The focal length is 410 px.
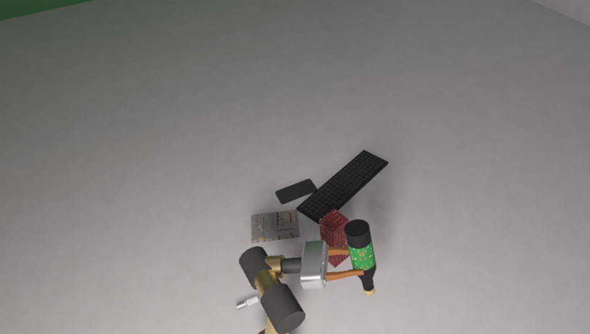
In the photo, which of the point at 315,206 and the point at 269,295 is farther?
the point at 315,206

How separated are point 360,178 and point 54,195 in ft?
4.368

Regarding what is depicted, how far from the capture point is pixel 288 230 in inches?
59.47

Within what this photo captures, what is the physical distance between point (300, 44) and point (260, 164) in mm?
1111

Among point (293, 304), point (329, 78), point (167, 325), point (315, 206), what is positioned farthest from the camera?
point (329, 78)

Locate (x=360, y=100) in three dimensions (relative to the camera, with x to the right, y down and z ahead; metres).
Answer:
(0.334, -0.341, 2.098)

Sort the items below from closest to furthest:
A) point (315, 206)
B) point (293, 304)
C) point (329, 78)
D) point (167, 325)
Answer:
point (293, 304), point (167, 325), point (315, 206), point (329, 78)

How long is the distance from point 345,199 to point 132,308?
0.846 meters

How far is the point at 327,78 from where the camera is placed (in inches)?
89.68

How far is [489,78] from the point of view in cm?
213.0

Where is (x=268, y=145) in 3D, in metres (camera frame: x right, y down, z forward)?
(-0.122, -0.102, 1.909)

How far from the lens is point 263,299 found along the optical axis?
965 mm

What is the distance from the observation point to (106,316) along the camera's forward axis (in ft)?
4.423

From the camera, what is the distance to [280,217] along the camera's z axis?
1.559 m

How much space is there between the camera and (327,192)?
5.363 ft

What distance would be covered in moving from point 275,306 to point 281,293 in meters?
0.033

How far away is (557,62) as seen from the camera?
2171 mm

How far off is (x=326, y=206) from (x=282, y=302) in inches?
26.72

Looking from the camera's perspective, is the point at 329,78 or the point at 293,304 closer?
the point at 293,304

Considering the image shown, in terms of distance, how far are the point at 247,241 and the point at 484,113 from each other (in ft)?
4.130

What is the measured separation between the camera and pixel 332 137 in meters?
1.902

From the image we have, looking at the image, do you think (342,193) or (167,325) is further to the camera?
(342,193)

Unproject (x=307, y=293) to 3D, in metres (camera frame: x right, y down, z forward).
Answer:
(0.041, 0.413, 1.338)
